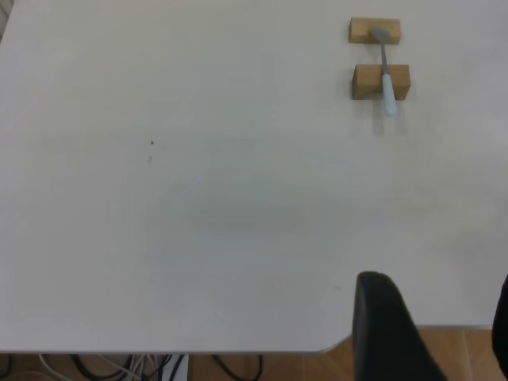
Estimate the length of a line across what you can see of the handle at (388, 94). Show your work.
Real span ≈ 5.1 cm
Edge pixels: (385, 73), (392, 115)
Span in the image = √((392 - 385)² + (115 - 73)²) = 43 px
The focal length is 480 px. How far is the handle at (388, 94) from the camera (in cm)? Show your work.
Depth = focal length × real span / span in the image = 480 × 5.1 / 43 = 56.9 cm
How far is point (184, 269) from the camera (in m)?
0.491
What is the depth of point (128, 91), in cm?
58.9
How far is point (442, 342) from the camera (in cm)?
124.2
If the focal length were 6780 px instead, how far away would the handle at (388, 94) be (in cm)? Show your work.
Depth = focal length × real span / span in the image = 6780 × 5.1 / 43 = 804.1 cm
